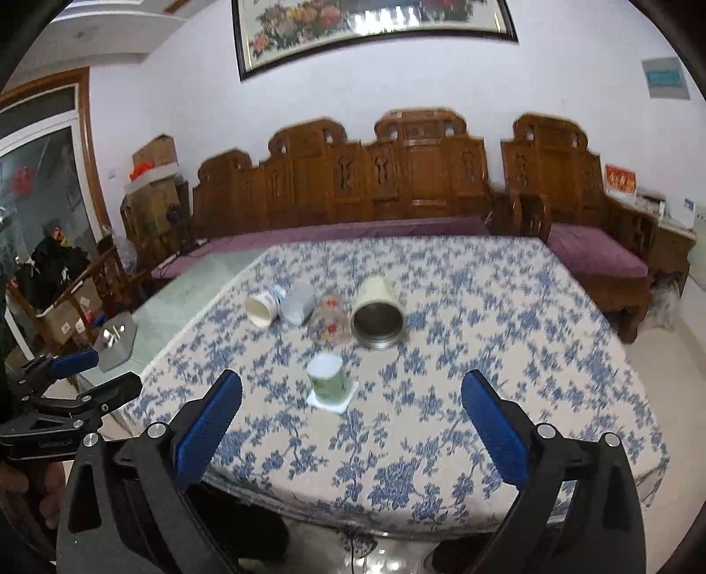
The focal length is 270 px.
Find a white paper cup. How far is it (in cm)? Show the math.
Pixel: (263, 305)
Edges: (260, 291), (273, 320)
Apparent size = √((273 - 260)² + (320 - 291)²) = 32 px
Physical size ≈ 6.6 cm
Depth = focal length × physical size / apparent size = 270 × 6.6 / 32 = 55.7 cm
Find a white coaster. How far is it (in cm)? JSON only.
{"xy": [312, 401], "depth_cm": 37.8}
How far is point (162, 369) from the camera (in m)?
0.471
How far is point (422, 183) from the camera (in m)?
1.387
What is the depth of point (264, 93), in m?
1.382
